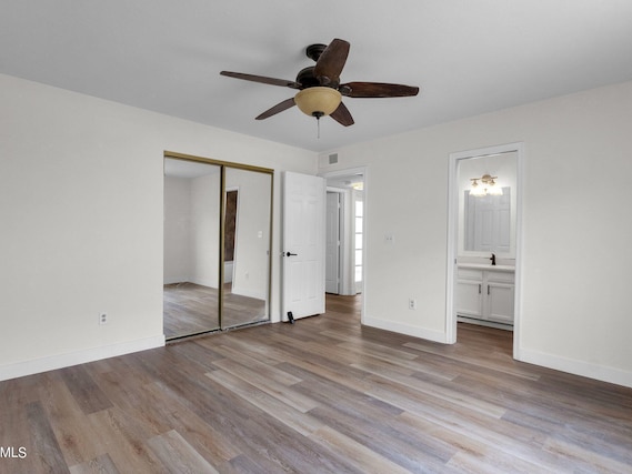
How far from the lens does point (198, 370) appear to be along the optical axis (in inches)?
121

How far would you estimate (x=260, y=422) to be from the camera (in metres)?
2.26

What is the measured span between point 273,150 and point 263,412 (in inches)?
133

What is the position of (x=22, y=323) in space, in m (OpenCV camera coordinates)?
(-2.44, 0.72, 2.83)

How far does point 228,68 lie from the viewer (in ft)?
8.84

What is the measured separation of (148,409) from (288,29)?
2662mm

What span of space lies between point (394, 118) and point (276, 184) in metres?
1.81

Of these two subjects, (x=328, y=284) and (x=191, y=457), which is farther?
(x=328, y=284)

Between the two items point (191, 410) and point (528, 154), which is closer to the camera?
point (191, 410)

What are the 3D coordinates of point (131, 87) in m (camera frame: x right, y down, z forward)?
(-1.61, -1.30, 3.00)

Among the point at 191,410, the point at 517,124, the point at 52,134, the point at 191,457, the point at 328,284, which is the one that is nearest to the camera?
the point at 191,457

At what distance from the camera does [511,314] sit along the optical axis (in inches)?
178

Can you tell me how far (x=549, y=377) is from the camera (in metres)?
3.11

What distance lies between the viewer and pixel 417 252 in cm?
426

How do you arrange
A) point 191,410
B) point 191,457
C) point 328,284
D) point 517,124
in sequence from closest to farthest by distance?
point 191,457, point 191,410, point 517,124, point 328,284

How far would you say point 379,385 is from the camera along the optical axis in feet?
9.39

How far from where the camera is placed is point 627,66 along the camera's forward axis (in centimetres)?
270

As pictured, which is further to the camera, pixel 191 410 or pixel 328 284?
pixel 328 284

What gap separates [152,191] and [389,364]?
293 centimetres

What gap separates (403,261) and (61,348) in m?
3.66

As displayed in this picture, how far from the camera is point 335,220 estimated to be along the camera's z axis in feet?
22.9

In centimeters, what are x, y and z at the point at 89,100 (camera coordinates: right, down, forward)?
(-210, -126, 318)

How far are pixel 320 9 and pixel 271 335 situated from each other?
132 inches
